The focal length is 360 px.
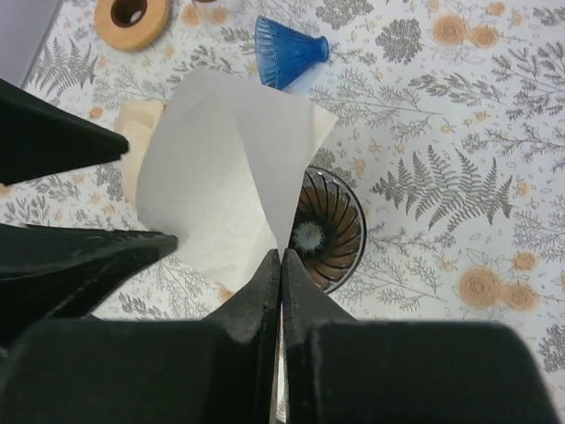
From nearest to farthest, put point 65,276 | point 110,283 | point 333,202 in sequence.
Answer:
point 65,276 < point 110,283 < point 333,202

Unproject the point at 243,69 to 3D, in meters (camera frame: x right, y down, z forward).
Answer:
(-0.055, -0.199, 0.504)

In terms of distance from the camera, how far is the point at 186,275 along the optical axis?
48.2 centimetres

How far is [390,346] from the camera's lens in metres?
0.032

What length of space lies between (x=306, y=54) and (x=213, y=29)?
0.558ft

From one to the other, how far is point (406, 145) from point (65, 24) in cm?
57.8

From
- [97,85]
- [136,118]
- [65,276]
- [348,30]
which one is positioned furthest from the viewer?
[97,85]

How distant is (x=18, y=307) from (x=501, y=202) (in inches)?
17.52

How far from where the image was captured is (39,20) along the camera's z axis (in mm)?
613

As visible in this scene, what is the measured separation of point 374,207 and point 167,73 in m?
0.359

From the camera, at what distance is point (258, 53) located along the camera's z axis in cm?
49.4

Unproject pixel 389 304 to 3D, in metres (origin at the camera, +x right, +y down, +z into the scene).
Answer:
(0.125, 0.108, 0.419)

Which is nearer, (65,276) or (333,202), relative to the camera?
(65,276)

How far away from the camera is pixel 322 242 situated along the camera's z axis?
34.8 centimetres

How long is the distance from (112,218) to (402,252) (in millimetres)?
400

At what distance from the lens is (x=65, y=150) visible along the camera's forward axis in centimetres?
18.4

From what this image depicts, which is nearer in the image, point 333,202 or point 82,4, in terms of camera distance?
point 333,202

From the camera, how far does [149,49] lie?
1.788ft

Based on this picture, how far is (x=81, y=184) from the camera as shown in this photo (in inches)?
21.27

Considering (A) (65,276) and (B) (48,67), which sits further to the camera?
(B) (48,67)

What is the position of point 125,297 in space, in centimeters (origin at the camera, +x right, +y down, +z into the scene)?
(-21.8, 11.8, 49.8)

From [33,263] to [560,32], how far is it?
55.2 cm

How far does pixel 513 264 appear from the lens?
1.295 feet
